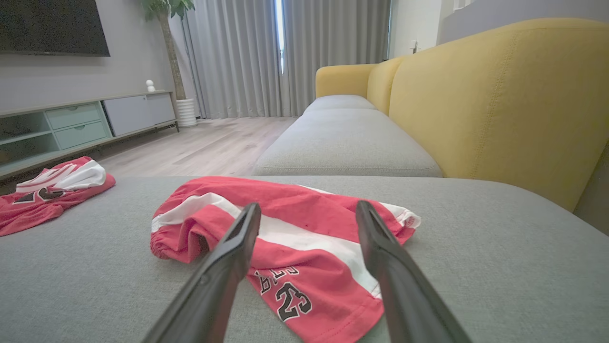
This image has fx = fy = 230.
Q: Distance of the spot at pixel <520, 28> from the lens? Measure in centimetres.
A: 47.2 centimetres.
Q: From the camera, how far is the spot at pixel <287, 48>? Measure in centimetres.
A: Maybe 337.6 centimetres.
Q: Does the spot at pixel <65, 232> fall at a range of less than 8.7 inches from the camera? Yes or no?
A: No
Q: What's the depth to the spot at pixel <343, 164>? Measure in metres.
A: Roughly 0.661 metres from the viewpoint.
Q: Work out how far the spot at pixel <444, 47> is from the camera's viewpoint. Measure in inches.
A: 32.1 inches from the camera.
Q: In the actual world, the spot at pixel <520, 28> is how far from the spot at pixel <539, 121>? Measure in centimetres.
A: Somewhere around 20.2 centimetres.
